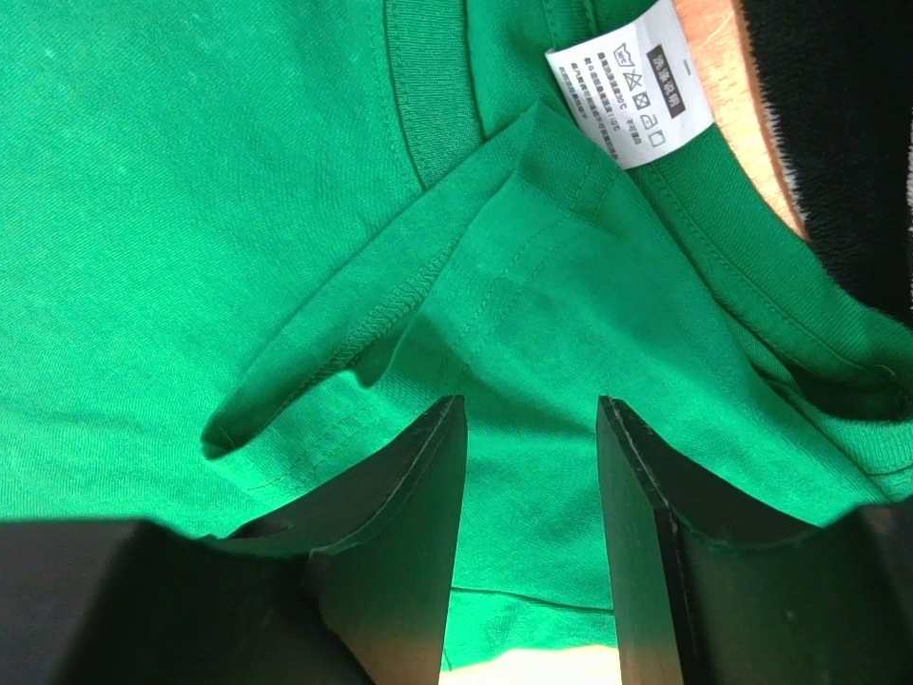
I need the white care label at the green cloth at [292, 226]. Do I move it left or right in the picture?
Left.

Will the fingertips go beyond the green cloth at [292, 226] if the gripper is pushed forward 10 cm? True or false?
True.

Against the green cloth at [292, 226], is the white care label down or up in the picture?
Up.

